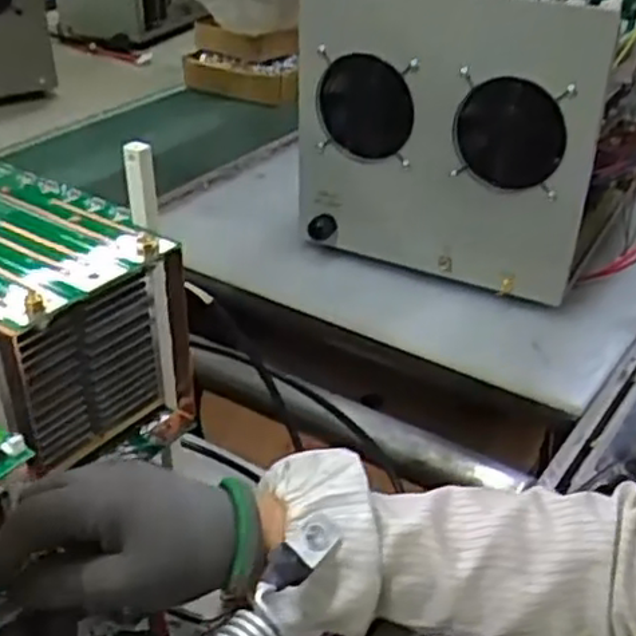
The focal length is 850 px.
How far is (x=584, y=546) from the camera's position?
422mm

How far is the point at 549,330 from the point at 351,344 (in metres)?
0.214

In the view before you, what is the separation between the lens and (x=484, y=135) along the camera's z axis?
2.825 feet

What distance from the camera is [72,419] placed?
518 mm

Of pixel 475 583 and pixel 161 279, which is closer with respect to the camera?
pixel 475 583

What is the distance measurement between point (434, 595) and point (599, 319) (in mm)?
555

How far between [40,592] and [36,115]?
119.2 centimetres

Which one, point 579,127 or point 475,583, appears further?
point 579,127

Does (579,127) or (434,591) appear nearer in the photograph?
(434,591)

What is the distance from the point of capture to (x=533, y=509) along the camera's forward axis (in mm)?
441

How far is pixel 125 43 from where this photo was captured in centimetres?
175.8

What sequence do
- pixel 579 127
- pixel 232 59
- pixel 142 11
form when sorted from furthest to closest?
1. pixel 142 11
2. pixel 232 59
3. pixel 579 127

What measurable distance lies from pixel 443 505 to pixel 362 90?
583mm

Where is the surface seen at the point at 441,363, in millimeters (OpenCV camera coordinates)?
(128, 48, 878)

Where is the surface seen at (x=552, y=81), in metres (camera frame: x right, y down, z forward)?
(0.219, -0.220, 0.808)

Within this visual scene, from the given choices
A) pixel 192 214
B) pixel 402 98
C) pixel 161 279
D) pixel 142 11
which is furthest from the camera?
pixel 142 11

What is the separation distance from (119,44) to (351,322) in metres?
1.102

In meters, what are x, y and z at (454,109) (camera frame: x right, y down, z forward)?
(0.137, -0.208, 0.864)

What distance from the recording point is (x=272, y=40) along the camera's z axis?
4.943 feet

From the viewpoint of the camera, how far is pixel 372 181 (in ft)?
3.095

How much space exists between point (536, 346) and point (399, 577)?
50.7 centimetres

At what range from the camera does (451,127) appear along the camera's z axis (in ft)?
2.860

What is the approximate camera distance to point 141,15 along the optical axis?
2066 mm
